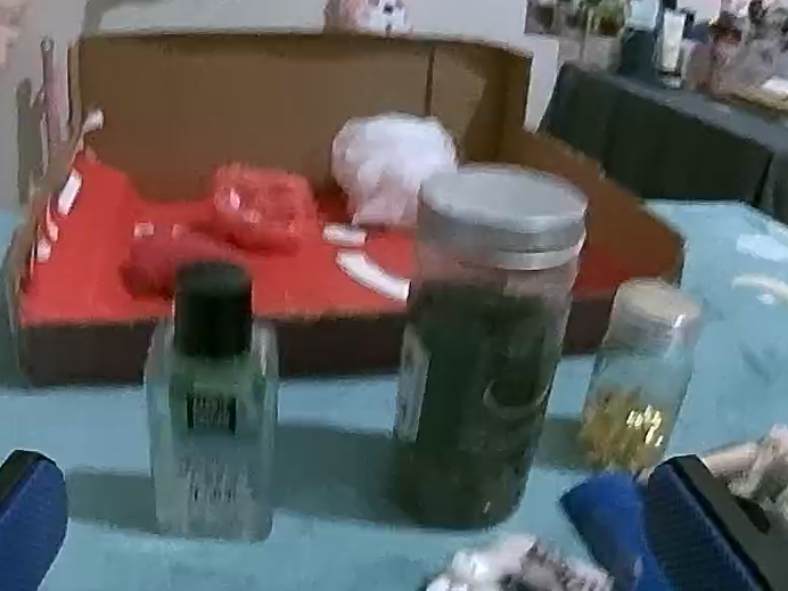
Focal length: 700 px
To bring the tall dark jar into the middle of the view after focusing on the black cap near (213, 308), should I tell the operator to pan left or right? Right.
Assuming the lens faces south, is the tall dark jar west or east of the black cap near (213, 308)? West.
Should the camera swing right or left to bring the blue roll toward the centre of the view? Right.
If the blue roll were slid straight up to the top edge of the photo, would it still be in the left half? No.
